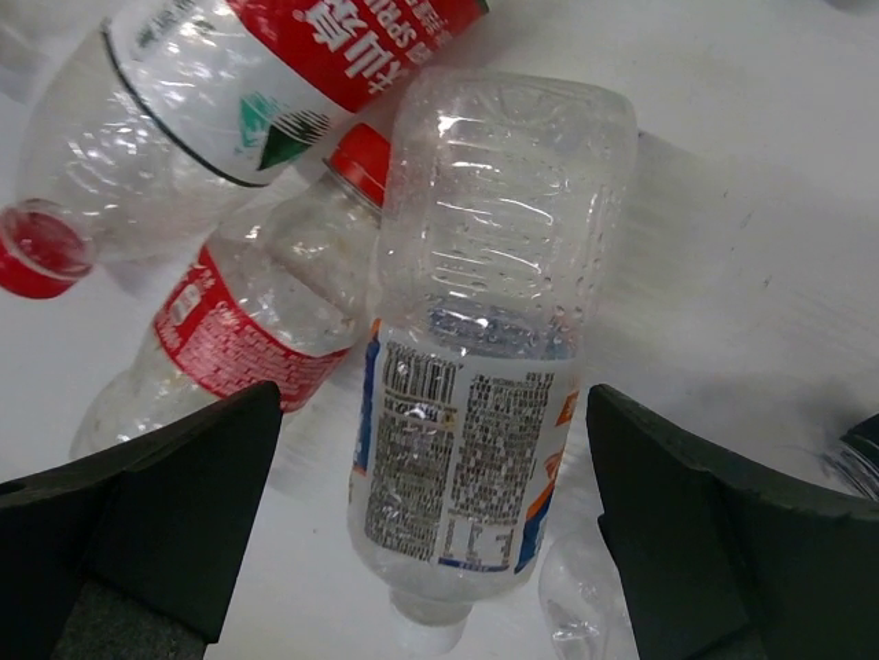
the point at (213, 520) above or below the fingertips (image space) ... below
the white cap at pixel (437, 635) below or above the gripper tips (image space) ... below
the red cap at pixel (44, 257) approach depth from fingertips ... 56 millimetres
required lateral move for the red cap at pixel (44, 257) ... left
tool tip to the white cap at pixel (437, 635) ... 101 millimetres
